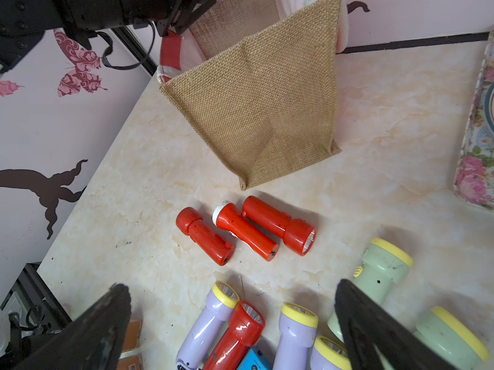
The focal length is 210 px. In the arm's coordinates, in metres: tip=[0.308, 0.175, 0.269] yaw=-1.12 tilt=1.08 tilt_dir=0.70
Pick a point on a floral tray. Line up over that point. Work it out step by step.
Floral tray: at (480, 163)
Spot straight below the gripper: (307, 309)
Offset right in the image ≈ 0.250 m
Offset up in the image ≈ 0.156 m
Image right, in the arm's axes = (cos(yaw), sin(yaw)) = (cos(-1.12), sin(-1.12)) = (0.436, -0.900)
Image up, in the arm's axes = (-sin(yaw), cos(yaw)) = (0.900, 0.436)
Move = offset right * image right + offset up * image up = 0.250 * (0.436, -0.900) + 0.156 * (0.900, 0.436) = (0.249, -0.157) m
Goal = tip + move = (0.308, 0.175) + (0.249, -0.157) = (0.557, 0.018) m
Distance to move = sqrt(0.249^2 + (-0.157)^2) = 0.294 m
Lined up already (within 0.02 m)? 0.294 >= 0.02, so no
